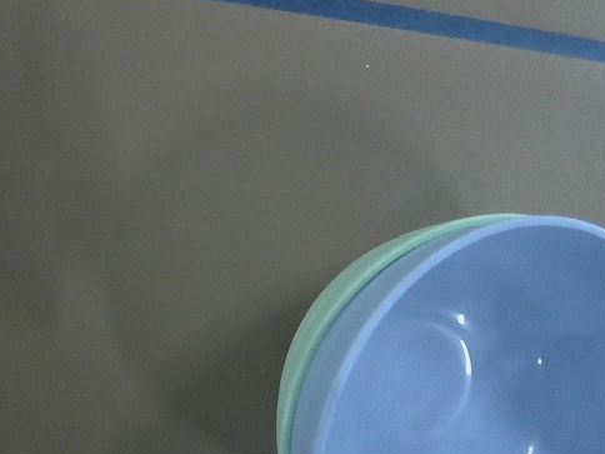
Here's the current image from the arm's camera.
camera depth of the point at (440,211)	26.1 centimetres
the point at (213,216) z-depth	23.3 centimetres
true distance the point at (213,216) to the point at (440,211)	10.1 centimetres
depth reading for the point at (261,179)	23.7 centimetres
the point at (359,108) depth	24.6 centimetres
